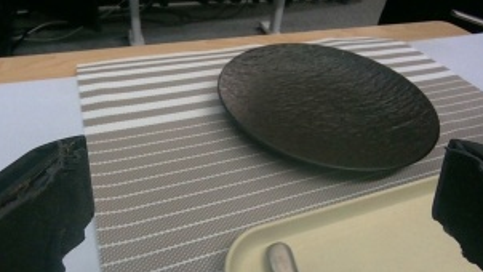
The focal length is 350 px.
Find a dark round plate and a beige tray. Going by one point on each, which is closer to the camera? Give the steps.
Dark round plate: pixel (315, 101), depth ≈ 35.0 cm
Beige tray: pixel (384, 268), depth ≈ 22.0 cm
Depths: 22.0 < 35.0
Closer to the camera: beige tray
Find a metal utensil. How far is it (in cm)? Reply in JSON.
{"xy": [280, 256], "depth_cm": 21.4}
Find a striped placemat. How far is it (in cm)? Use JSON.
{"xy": [191, 184], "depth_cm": 26.2}
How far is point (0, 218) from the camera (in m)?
0.06
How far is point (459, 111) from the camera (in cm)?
37.6
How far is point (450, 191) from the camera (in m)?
0.09
